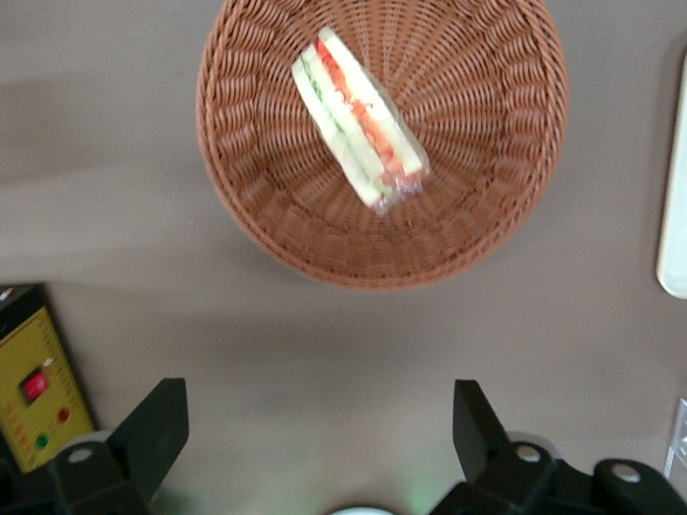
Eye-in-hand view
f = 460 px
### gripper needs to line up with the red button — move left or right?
Left.

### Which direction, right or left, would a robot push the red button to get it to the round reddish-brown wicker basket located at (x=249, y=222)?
Right.

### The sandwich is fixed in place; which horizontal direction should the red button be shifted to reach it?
Right.

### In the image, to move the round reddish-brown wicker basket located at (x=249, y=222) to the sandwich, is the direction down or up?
Up.

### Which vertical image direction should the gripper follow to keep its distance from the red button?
Up.

